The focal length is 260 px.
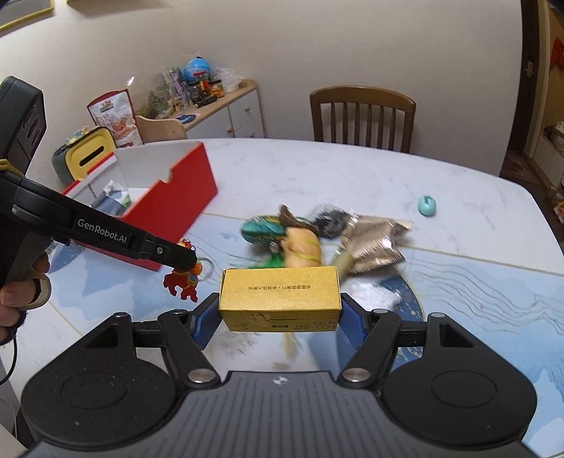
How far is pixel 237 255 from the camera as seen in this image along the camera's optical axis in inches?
14.50

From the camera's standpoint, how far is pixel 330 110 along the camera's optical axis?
1.054 m

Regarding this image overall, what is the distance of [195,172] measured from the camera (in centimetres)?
42.0

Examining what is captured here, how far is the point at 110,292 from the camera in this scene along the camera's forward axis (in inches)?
13.38

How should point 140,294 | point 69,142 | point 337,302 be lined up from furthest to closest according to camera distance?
point 69,142 → point 140,294 → point 337,302

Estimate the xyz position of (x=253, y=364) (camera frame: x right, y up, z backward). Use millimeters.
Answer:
(-27, -135, -251)

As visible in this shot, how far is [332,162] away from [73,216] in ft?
1.634

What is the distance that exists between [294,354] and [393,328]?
19.8cm

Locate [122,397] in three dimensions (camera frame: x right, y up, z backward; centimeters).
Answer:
(-3.5, -3.6, -4.2)

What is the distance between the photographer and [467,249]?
0.318 metres

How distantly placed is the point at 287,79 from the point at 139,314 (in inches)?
46.42

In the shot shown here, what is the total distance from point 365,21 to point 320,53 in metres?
0.260

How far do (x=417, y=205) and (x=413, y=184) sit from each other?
2.59 inches

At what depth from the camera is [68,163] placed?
0.540 metres

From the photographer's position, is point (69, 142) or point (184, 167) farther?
point (69, 142)

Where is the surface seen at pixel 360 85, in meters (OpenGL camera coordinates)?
(0.363, 0.674, -1.005)

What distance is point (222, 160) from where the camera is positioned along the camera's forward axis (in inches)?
23.71

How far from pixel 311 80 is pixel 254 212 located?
94.6 cm

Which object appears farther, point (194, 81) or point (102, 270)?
point (194, 81)

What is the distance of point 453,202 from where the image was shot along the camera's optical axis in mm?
397

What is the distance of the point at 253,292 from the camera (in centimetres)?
13.3

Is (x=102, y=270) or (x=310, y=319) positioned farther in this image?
(x=102, y=270)

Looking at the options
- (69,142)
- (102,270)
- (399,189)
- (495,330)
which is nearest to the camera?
(495,330)
